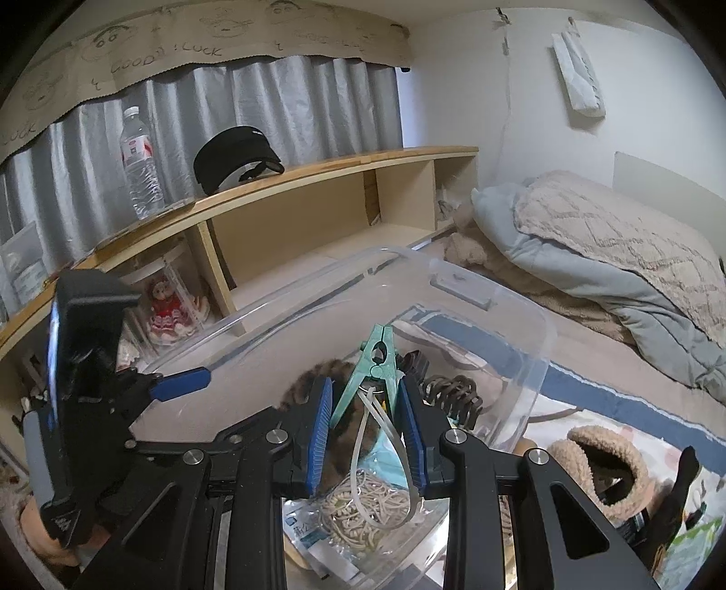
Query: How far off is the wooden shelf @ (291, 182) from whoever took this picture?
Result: Depth: 19.2 inches.
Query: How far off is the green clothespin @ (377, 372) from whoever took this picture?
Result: Depth: 4.5 inches.
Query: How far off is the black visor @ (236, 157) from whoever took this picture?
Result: Depth: 15.3 inches.
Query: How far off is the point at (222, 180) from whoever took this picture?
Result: Depth: 15.2 inches.
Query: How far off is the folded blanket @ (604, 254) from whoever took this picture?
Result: Depth: 17.7 inches.
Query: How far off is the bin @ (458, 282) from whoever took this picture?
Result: Depth: 13.4 inches.
